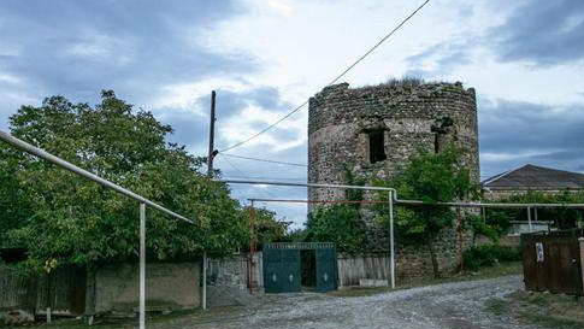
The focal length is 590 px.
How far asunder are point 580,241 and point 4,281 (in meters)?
14.3

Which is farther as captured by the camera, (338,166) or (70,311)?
(338,166)

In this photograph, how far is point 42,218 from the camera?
521 inches

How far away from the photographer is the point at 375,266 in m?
22.5

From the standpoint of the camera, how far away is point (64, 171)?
13.3 m

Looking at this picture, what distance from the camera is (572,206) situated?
25.8 meters

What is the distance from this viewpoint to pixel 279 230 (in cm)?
2374

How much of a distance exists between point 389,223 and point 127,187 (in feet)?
40.6

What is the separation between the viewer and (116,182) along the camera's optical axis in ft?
42.3

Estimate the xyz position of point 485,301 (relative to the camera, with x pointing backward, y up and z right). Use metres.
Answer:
(-15.28, -3.44, 4.82)

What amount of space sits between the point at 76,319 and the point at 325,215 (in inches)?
461

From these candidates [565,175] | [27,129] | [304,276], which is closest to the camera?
[27,129]

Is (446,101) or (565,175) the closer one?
(446,101)

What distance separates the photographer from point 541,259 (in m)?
15.3

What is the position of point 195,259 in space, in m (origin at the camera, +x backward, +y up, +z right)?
(-16.31, -2.66, -2.69)

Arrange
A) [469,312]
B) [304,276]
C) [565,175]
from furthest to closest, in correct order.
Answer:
[565,175], [304,276], [469,312]

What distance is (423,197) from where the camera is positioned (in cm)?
2284

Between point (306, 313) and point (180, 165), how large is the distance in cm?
495

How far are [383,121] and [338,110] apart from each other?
6.77 ft

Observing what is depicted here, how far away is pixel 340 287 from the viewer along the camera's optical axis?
71.2 ft

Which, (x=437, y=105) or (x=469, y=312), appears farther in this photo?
(x=437, y=105)

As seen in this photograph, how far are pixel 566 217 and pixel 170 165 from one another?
2209 cm

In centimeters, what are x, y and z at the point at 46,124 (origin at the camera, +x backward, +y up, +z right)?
(-1609, 112, -691)
